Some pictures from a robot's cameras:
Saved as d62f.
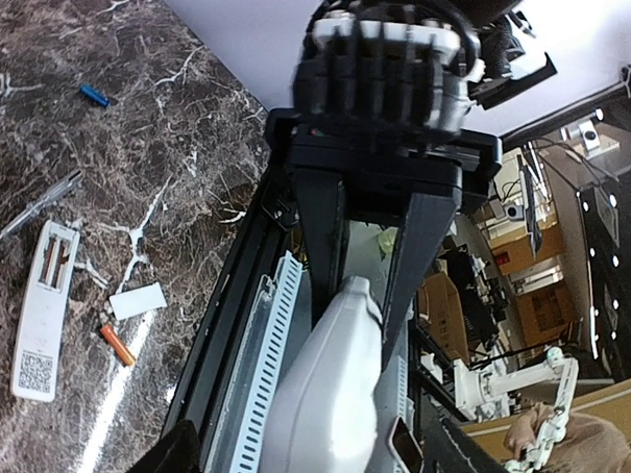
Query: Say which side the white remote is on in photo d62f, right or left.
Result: left
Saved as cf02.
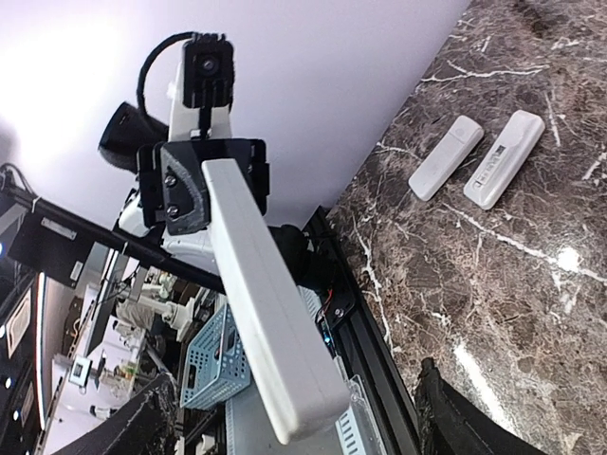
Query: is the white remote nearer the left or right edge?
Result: right
